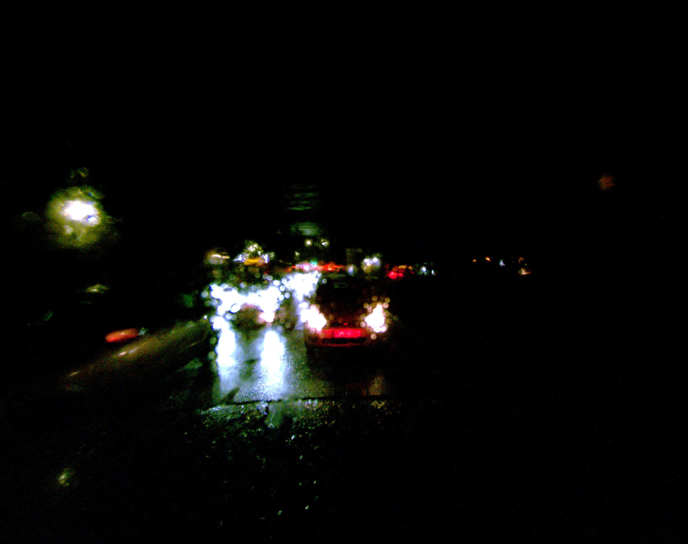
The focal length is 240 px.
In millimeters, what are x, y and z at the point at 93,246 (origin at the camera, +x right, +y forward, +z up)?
(-12064, 11547, 1323)

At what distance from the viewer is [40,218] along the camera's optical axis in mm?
9491

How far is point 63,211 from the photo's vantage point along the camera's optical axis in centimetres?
1030

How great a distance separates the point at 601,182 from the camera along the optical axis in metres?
2.82

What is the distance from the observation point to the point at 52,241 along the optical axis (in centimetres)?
991

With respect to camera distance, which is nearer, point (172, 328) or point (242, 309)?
point (172, 328)

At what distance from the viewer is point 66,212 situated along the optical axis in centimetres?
1044

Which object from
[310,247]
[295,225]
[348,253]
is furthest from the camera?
[310,247]

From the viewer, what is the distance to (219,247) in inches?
936

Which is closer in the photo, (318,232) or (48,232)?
(48,232)

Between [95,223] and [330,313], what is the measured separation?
551 inches

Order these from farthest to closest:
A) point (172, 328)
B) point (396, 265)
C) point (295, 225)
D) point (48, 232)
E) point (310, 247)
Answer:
1. point (310, 247)
2. point (396, 265)
3. point (295, 225)
4. point (48, 232)
5. point (172, 328)

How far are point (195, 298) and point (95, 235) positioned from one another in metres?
12.0

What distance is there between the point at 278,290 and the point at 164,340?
247 inches

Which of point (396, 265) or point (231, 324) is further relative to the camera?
point (396, 265)

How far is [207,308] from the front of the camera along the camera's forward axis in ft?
15.0

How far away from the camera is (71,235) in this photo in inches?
419

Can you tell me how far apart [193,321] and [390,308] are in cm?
729

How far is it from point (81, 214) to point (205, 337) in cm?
1247

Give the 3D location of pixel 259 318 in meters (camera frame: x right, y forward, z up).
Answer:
(-2.91, 8.18, -1.49)

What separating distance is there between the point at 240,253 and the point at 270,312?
7424cm

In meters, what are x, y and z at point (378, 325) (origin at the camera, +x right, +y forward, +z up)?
(0.66, 4.87, -1.02)

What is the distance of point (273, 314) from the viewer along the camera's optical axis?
8.49 meters
